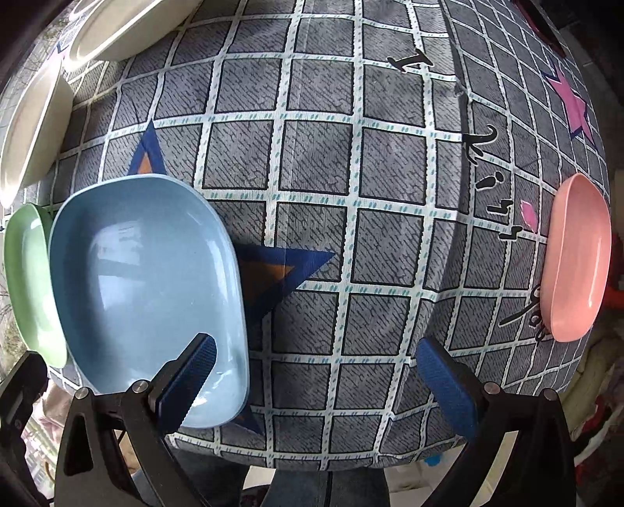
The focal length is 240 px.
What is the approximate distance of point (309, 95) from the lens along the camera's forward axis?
130 mm

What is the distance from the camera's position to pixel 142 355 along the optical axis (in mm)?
148

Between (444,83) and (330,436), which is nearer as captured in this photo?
(444,83)

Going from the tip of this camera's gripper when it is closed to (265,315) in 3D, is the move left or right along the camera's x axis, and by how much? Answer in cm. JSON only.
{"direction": "left", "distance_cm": 3.2}

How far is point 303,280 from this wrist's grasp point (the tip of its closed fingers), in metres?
0.035

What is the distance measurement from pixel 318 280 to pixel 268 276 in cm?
3.1

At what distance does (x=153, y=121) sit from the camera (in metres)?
0.127

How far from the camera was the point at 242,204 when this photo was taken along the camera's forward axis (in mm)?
142

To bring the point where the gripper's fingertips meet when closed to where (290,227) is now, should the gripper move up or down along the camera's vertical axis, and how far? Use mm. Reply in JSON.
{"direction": "up", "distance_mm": 60}

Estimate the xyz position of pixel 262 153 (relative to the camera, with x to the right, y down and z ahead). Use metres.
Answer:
(-0.032, -0.071, 0.137)

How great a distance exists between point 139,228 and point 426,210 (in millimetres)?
199

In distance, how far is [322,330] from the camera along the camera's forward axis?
0.515ft

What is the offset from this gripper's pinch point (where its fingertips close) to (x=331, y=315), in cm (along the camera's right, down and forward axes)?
(1.1, -0.4, 2.6)

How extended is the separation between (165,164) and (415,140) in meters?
0.174

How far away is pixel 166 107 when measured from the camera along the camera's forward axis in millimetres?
125

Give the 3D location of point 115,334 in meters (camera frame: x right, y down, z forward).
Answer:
(-0.167, 0.057, 0.145)

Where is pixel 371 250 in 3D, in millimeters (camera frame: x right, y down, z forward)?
(37, -10, 150)

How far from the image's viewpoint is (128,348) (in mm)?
147

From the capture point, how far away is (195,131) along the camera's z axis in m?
0.131

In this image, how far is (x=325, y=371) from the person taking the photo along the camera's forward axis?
16.3cm

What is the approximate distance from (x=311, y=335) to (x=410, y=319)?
0.071 m

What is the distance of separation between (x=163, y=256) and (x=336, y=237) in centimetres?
11.8

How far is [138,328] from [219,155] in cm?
14.6
